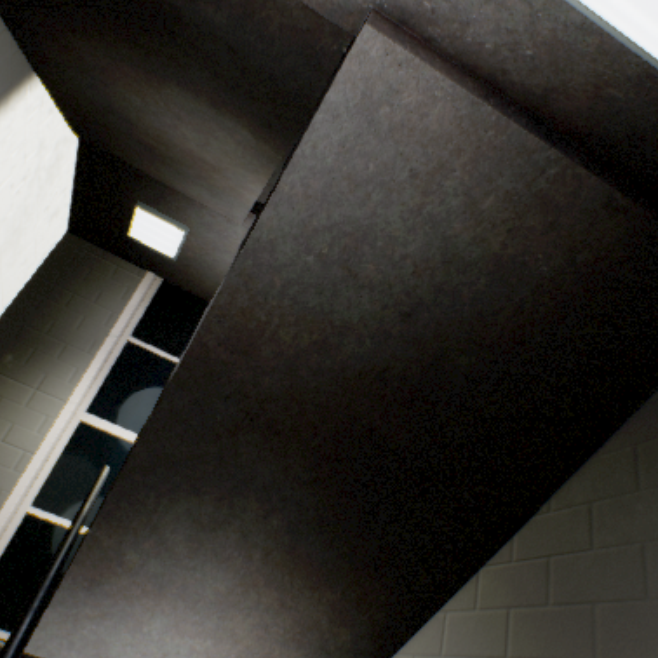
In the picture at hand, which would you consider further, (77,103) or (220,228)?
(220,228)

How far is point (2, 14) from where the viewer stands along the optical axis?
104 inches

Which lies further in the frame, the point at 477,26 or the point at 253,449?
the point at 253,449

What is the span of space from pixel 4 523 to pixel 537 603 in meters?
4.08

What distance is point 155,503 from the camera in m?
2.23

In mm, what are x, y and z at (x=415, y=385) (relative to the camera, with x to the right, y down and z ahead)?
(303, 193, 1965)

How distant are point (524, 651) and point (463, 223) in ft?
4.94

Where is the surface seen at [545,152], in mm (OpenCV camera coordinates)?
(627, -516, 1587)

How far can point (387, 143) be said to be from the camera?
1577 mm

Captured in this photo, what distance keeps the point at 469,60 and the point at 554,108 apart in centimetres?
29

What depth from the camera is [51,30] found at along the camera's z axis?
2.54m

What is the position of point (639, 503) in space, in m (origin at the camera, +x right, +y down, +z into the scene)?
(1.01, 0.57, 1.84)

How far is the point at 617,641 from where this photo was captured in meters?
1.70

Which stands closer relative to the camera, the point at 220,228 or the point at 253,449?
the point at 253,449

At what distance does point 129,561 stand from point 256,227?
1573 millimetres

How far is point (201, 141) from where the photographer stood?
309cm

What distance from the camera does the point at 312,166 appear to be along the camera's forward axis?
5.28 ft

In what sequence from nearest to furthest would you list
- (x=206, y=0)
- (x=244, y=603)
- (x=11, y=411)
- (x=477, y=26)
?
(x=477, y=26)
(x=206, y=0)
(x=244, y=603)
(x=11, y=411)

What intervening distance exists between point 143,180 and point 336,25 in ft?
11.5

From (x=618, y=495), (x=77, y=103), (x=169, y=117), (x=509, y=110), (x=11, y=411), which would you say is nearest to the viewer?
(x=509, y=110)

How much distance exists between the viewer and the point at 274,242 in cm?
172

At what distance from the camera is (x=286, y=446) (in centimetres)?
209

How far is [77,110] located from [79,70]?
875mm
